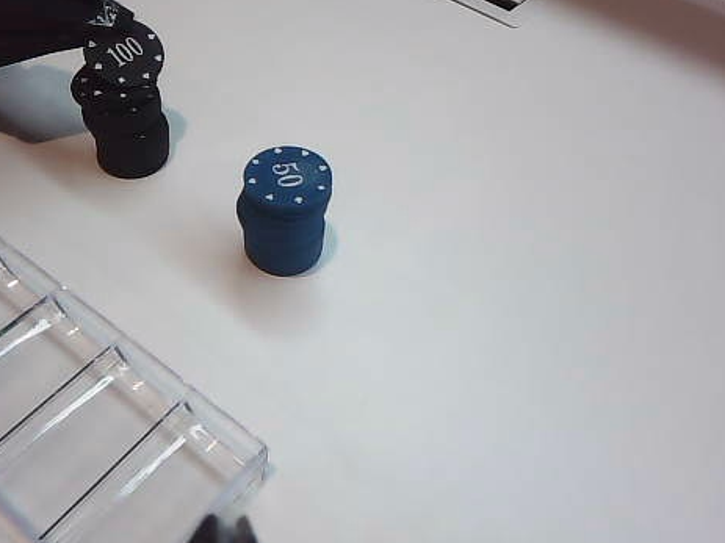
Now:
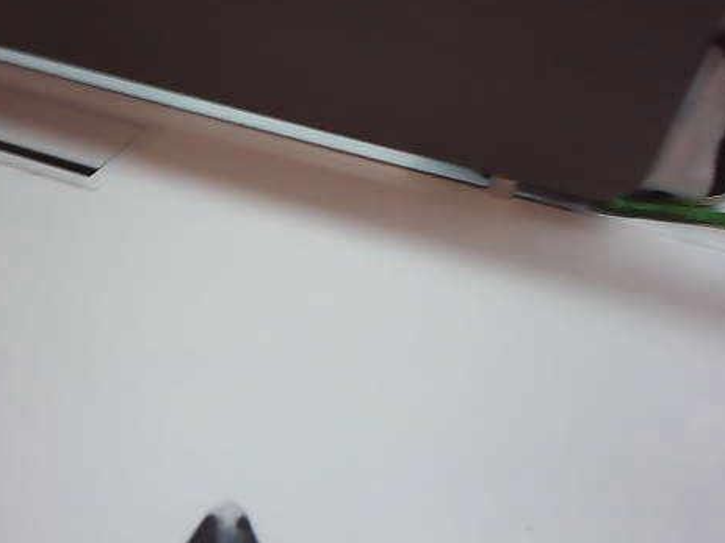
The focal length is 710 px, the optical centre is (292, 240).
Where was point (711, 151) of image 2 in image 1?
out of view
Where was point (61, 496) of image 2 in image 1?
[491, 365]
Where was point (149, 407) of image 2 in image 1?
[588, 294]
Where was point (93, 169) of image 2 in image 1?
[514, 4]
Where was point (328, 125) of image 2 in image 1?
out of view
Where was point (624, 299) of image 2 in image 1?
out of view
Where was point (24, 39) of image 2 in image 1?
out of view
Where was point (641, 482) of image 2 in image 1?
out of view
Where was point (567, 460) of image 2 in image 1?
out of view
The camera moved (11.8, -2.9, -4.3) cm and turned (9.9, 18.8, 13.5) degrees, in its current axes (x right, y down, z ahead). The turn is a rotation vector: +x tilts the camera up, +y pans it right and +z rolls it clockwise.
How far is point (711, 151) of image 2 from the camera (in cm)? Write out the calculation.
Match in image 1: out of view, so can't triangulate
Depth ≈ 59.5 cm
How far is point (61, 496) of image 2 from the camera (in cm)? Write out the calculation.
Match in image 1: (491, 365)
Lens distortion: small
Without the rotation = (491, 365) rotated by (-9.9, -18.8, -13.5) degrees = (296, 465)
Shift in x = 296 - 61 = 235 px
Pixels from centre = 296 - 292 = 4 px
Depth = (focal length * move right - pixels from centre * move ahead) / shift = (710 * 11.8 - 4 * (-4.3)) / 235 = (8378 - (-17.2)) / 235 = 8395.2 / 235 = 35.7 cm
